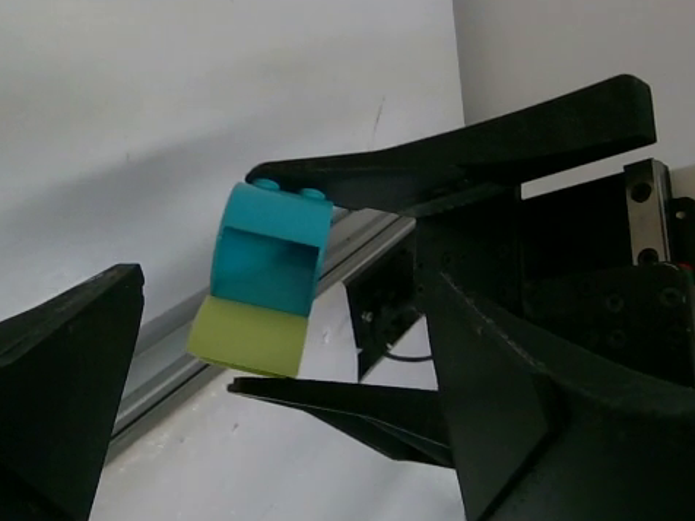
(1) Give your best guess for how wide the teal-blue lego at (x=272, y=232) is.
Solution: About 3.2 centimetres.
